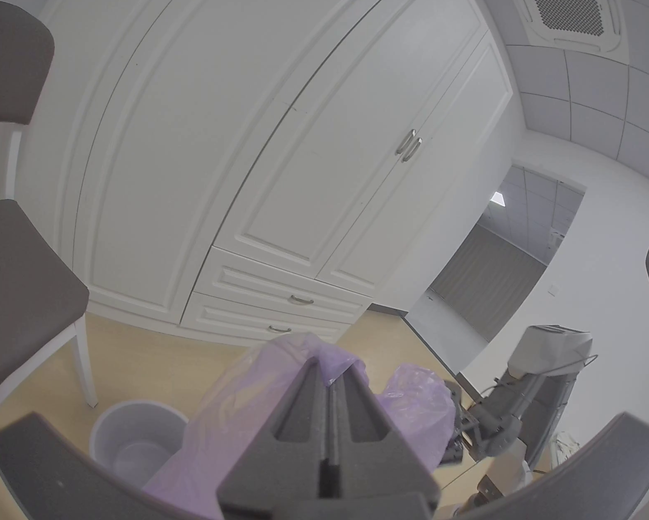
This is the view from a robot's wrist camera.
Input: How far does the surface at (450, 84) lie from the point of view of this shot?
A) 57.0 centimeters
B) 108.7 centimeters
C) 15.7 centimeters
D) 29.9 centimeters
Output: A
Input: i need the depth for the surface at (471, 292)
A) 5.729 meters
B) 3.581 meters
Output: A
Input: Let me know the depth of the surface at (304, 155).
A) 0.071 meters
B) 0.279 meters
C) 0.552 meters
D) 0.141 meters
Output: C
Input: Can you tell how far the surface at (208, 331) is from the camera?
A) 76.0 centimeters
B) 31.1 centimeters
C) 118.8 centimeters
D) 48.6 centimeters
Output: A
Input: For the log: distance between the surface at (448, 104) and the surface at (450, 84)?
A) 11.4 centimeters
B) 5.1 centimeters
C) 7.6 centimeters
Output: C
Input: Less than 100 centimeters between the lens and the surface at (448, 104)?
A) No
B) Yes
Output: B
